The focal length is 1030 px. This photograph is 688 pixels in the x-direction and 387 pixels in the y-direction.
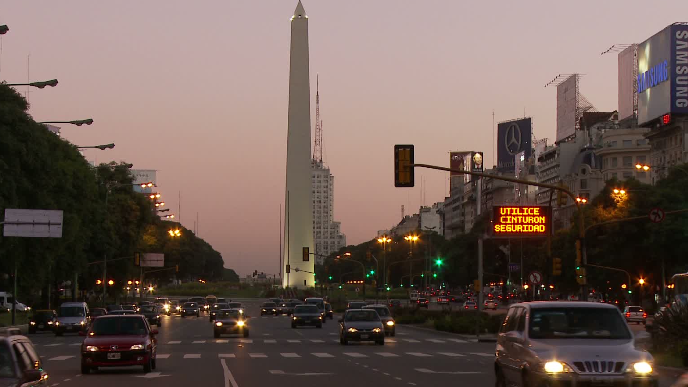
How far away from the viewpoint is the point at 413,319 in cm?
6486

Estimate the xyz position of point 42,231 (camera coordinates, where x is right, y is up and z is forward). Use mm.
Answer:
(-16086, -2036, 54578)

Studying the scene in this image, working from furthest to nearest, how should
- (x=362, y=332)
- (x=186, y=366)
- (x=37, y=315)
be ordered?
(x=37, y=315), (x=362, y=332), (x=186, y=366)

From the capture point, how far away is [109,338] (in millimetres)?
26008

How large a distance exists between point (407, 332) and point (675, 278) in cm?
1538

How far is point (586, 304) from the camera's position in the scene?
15.9 meters

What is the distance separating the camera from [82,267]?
78532 millimetres

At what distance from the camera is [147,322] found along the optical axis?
27.3 m

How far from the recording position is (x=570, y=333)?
15.4 meters

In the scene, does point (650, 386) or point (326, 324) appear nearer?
point (650, 386)

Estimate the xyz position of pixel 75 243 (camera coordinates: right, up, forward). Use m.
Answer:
(-19.48, -3.64, 74.21)

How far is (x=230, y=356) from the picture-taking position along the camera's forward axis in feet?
111

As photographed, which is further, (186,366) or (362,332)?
(362,332)

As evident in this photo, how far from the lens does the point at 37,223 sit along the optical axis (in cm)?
5457

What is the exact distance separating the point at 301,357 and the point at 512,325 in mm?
17117

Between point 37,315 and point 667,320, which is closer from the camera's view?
point 667,320

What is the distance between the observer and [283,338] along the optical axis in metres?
47.9

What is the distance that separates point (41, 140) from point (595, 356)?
50.8 m

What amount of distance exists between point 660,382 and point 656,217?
2726cm

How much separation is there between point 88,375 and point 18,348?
542 inches

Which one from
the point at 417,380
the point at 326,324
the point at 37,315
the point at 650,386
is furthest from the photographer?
the point at 326,324

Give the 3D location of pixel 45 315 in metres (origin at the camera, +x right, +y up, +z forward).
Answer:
(-17.01, -6.96, 58.19)

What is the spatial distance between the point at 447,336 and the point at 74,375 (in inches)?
1091
